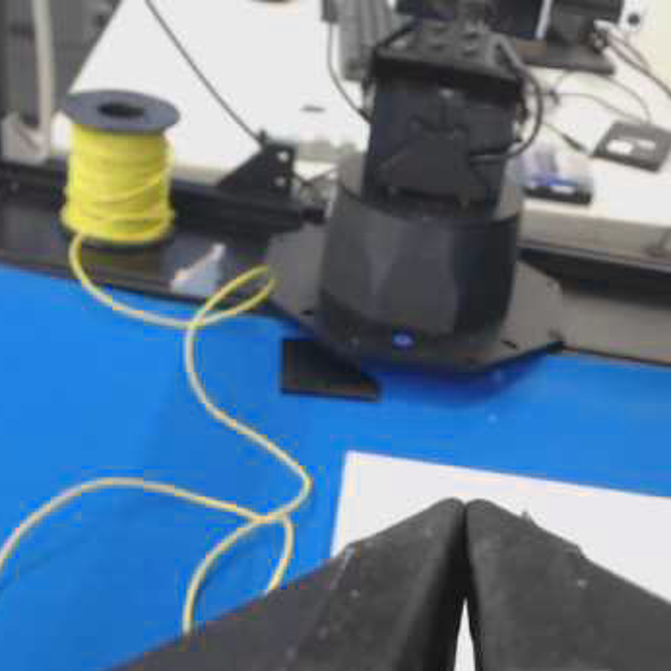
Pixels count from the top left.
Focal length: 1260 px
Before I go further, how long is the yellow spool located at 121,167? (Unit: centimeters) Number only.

10.6

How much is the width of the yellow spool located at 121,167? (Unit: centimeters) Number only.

6.5

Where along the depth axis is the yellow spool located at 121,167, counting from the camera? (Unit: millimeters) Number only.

804

